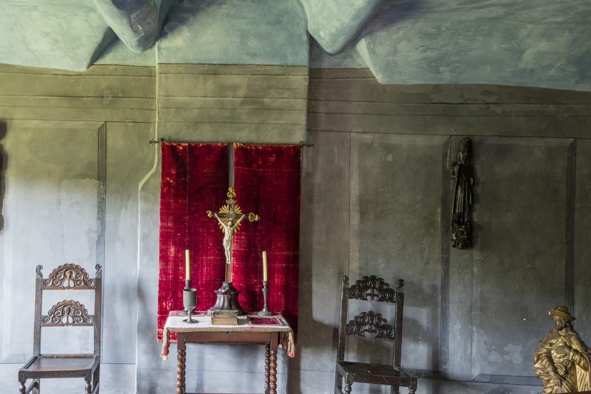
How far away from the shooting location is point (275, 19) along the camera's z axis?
16.7 feet

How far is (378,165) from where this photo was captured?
5.29 metres

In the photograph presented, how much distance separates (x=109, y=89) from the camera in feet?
16.5

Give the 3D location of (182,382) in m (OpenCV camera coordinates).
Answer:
(-0.86, 1.42, 4.28)

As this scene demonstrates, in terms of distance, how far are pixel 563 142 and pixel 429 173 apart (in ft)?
3.93

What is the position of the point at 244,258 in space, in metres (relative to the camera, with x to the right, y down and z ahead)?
(-0.45, 0.54, 4.99)

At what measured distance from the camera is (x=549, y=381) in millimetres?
4751

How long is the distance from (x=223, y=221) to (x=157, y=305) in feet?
3.15

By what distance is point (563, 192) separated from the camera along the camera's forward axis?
17.9ft

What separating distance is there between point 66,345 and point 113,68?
98.7 inches

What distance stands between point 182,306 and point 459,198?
2592mm

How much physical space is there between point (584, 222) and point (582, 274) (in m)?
0.46

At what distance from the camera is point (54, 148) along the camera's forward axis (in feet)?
16.2

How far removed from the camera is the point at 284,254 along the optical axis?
504 centimetres

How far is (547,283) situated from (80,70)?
4534mm

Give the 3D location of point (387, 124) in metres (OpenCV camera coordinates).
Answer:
(0.80, -0.65, 5.32)

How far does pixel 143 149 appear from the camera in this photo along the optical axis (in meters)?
5.04

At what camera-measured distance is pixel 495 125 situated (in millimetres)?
5404
